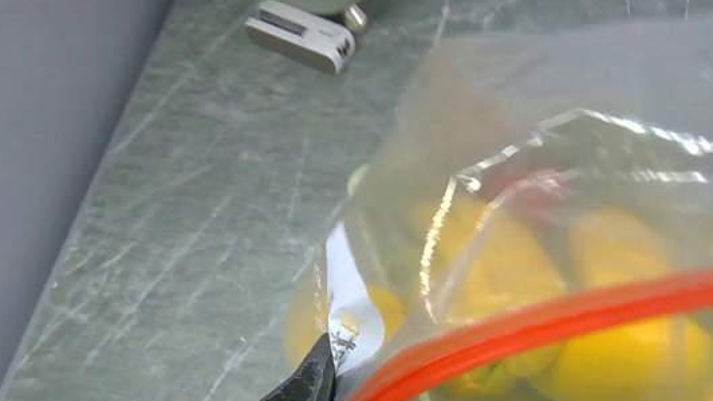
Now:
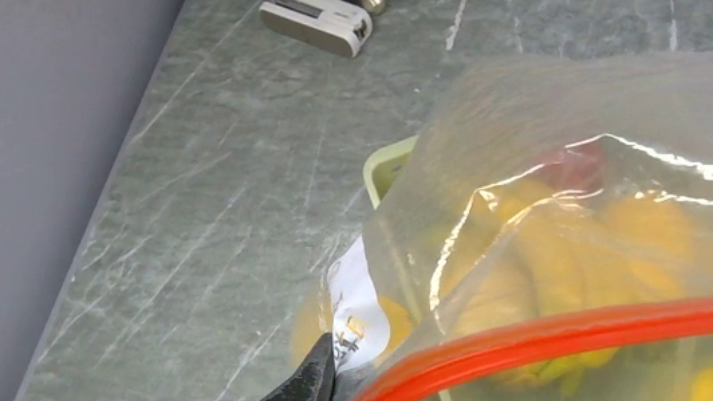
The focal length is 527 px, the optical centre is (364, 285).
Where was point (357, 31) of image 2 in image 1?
[340, 49]
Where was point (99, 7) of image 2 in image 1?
[86, 17]
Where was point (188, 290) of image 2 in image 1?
[172, 297]
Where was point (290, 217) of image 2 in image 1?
[274, 227]
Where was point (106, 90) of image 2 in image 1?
[91, 98]
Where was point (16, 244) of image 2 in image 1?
out of view
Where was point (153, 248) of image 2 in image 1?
[137, 255]
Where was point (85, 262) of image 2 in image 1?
[67, 268]
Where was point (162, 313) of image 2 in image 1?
[146, 319]
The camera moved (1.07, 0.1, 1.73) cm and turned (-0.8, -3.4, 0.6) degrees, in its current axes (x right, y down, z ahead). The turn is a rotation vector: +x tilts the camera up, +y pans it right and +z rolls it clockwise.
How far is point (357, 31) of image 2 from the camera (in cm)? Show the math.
In image 1: (340, 49)
Lens distortion: small
Without the rotation = (340, 49) rotated by (0.8, 3.4, -0.6) degrees = (369, 40)
Disparity in x = 369 - 357 = 12 px
Pixels from centre = 369 - 364 = 5 px
Depth = (focal length * move right - pixels from centre * move ahead) / disparity = (527 * 1.07 - 5 * 1.73) / 12 = (563.89 - 8.65) / 12 = 555.24 / 12 = 46.3 cm
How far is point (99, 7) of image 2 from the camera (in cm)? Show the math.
In image 1: (86, 17)
Lens distortion: small
Without the rotation = (86, 17) rotated by (0.8, 3.4, -0.6) degrees = (120, 18)
Disparity in x = 120 - 99 = 21 px
Pixels from centre = 120 - 364 = -244 px
Depth = (focal length * move right - pixels from centre * move ahead) / disparity = (527 * 1.07 - (-244) * 1.73) / 21 = (563.89 - (-422.12)) / 21 = 986.01 / 21 = 47.0 cm
